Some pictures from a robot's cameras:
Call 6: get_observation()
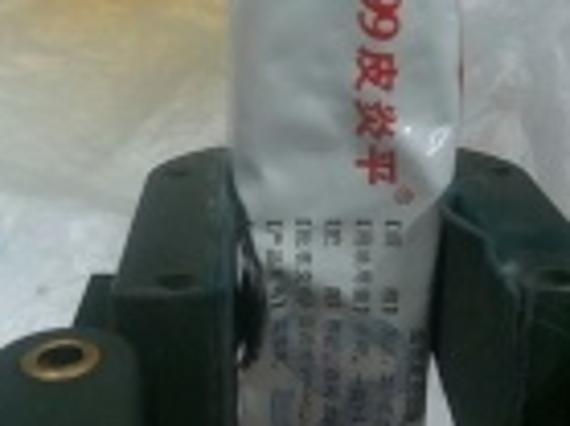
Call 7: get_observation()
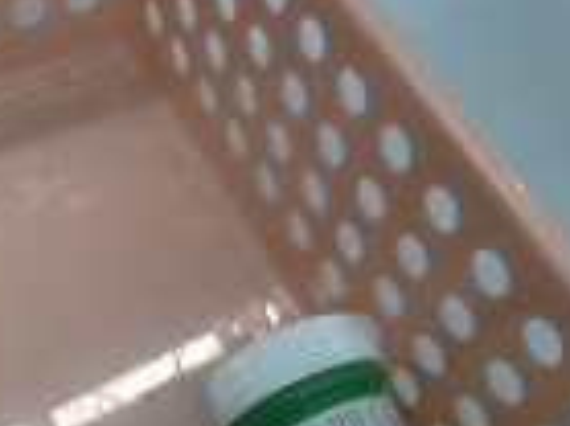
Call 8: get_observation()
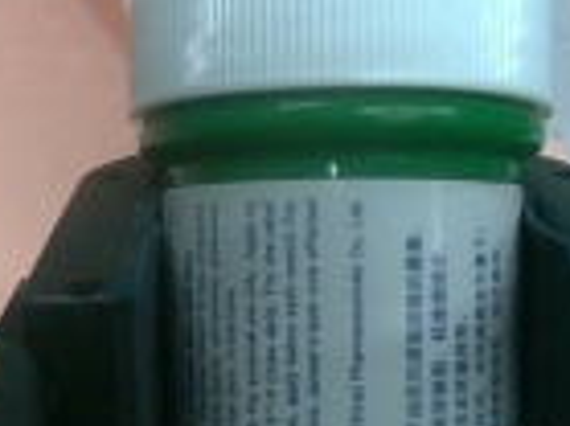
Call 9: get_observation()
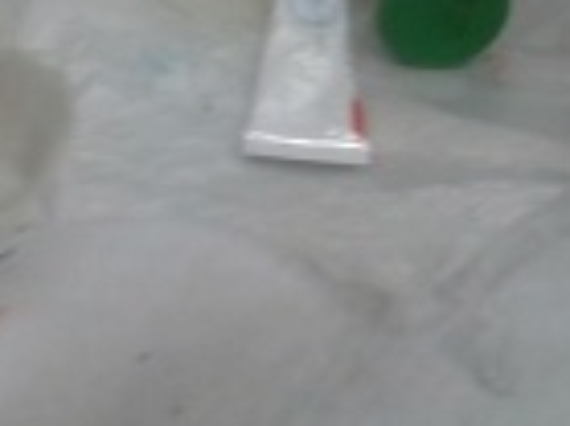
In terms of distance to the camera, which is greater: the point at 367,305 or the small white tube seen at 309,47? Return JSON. {"estimate": "small white tube seen at 309,47"}
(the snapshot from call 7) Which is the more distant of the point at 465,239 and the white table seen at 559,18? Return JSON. {"estimate": "white table seen at 559,18"}
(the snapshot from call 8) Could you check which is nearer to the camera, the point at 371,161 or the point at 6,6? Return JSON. {"estimate": "point at 371,161"}
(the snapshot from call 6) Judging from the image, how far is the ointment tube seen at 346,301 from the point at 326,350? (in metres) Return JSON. {"estimate_m": 0.006}
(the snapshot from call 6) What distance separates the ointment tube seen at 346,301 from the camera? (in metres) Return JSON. {"estimate_m": 0.099}
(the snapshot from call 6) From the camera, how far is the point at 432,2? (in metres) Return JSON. {"estimate_m": 0.095}
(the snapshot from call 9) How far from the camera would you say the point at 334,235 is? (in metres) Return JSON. {"estimate_m": 0.231}
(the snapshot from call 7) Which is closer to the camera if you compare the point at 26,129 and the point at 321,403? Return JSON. {"estimate": "point at 321,403"}
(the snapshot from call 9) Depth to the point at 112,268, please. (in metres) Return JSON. {"estimate_m": 0.217}
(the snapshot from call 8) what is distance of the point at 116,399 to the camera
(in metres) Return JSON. {"estimate_m": 0.074}
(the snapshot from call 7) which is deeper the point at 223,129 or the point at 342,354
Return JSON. {"estimate": "point at 223,129"}
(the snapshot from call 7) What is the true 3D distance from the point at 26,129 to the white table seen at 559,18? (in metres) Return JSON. {"estimate_m": 0.173}
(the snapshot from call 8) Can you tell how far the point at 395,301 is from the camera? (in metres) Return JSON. {"estimate_m": 0.072}
